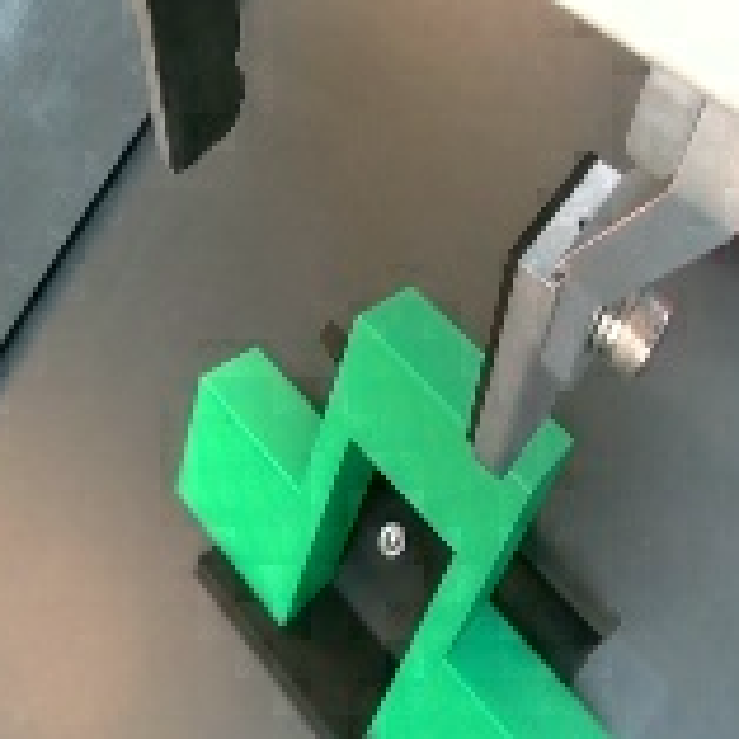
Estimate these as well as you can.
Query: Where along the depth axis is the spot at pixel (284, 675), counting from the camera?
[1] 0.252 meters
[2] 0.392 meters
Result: 1
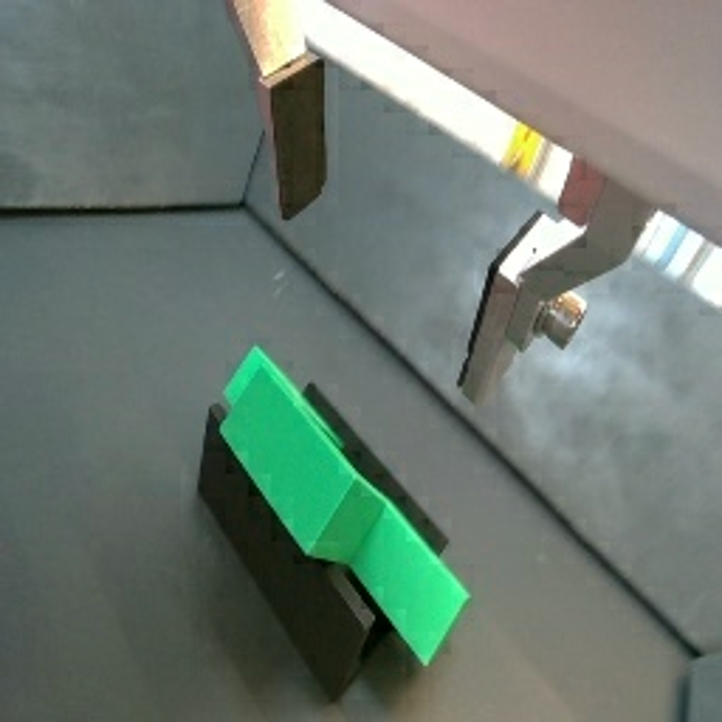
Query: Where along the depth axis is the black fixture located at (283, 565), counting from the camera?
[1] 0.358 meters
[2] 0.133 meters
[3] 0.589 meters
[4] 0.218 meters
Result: 4
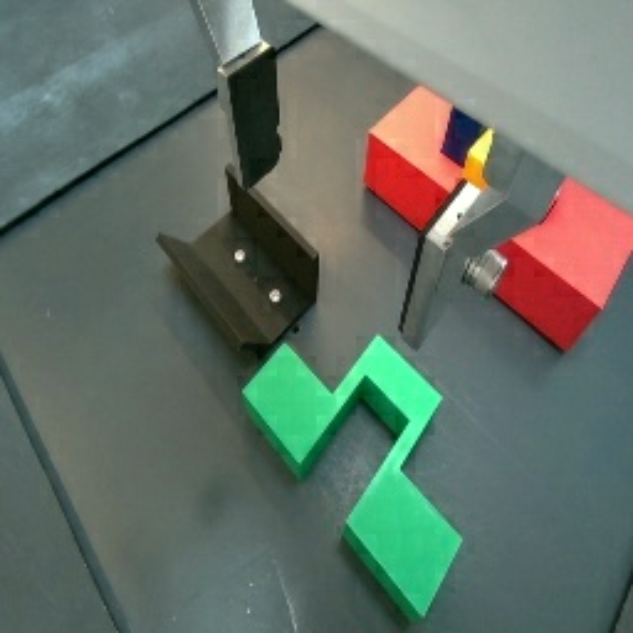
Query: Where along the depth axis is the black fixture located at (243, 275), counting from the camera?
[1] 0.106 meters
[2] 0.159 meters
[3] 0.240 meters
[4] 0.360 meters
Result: 4
